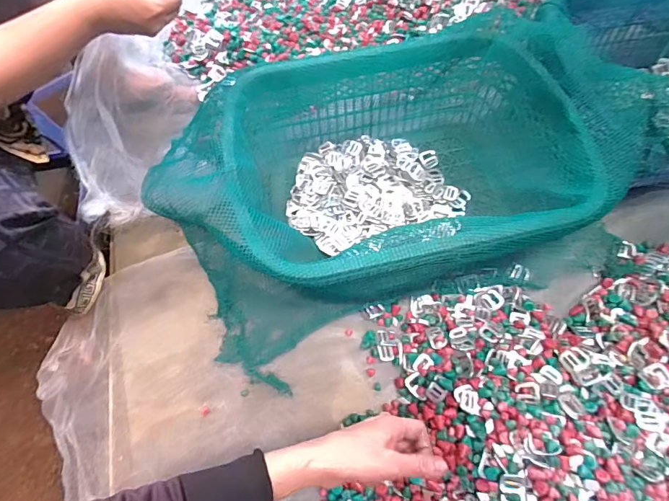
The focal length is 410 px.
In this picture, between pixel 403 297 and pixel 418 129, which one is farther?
pixel 418 129

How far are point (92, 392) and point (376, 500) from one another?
1.291 feet

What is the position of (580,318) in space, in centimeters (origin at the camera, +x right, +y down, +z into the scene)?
(33.5, 9.2, 56.9)

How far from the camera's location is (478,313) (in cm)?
56.7

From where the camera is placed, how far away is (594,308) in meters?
0.576

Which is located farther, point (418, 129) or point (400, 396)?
point (418, 129)

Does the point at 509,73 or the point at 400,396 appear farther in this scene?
the point at 509,73

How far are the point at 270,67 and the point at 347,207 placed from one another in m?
0.232

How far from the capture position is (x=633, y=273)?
59.8cm

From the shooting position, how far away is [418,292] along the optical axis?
1.981 feet

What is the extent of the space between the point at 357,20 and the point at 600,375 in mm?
801

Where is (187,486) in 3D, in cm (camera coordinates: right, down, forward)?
(-11.9, 19.1, 33.6)

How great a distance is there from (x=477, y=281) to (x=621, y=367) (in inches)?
7.75

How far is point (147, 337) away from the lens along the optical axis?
0.573 m

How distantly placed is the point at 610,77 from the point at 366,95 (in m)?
0.332

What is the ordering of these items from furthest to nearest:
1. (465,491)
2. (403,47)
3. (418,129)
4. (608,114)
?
(418,129) → (403,47) → (608,114) → (465,491)

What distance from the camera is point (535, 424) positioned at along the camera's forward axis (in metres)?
0.485

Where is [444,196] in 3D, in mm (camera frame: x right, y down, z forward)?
(180, -88, 673)

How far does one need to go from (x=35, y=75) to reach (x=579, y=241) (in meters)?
0.741

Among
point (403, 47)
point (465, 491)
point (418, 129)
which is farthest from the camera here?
point (418, 129)

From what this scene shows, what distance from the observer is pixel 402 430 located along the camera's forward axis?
40.9 centimetres

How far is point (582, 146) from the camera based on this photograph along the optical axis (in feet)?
1.714

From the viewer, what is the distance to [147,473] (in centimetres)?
50.0
